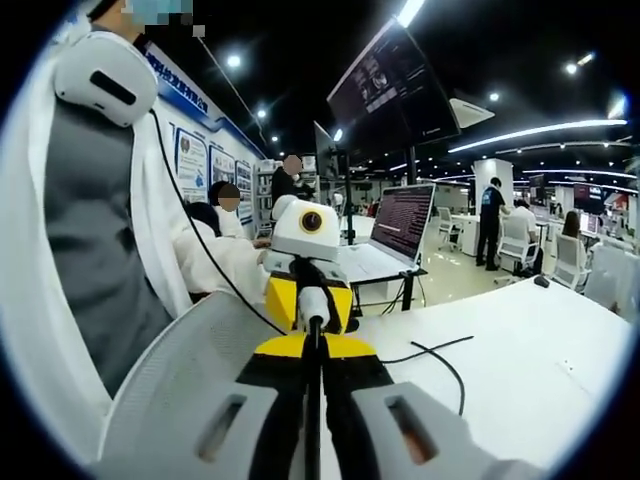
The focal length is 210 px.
From the viewpoint of this photo, the large dark screen at [390, 84] is 0.45 m away.
The spot at pixel [237, 275] lies at roughly 0.30 m from the camera.
Of the two, the spot at pixel [280, 146] and the spot at pixel [439, 290], the farther is the spot at pixel [280, 146].
Between the spot at pixel [390, 166] and the spot at pixel [369, 258], the one that lies farther from the camera is the spot at pixel [390, 166].
From the viewpoint of this photo, the spot at pixel [187, 187] is 1.88 m away.
The depth of the spot at pixel [212, 125] is 2.28 m.
The spot at pixel [280, 146] lies at a distance from the large dark screen at [390, 84] of about 4.56 m.
